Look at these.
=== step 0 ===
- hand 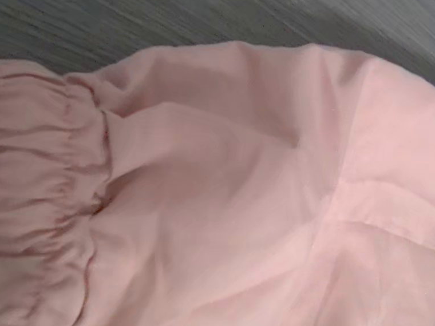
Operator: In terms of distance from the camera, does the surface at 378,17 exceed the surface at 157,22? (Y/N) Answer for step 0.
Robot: Y.
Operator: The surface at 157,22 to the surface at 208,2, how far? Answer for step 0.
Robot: About 0.029 m.
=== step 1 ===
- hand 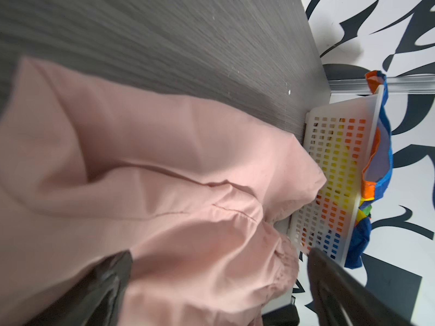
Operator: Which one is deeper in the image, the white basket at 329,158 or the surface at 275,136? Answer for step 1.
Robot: The white basket at 329,158.
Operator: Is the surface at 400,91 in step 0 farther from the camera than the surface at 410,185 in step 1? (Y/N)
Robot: N.
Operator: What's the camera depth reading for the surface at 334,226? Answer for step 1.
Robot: About 0.335 m.
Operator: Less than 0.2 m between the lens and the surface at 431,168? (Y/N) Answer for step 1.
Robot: N.
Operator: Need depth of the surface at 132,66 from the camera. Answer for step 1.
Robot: About 0.083 m.
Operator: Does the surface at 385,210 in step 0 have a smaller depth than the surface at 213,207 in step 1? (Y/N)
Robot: N.
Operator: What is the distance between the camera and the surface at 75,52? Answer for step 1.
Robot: About 0.066 m.
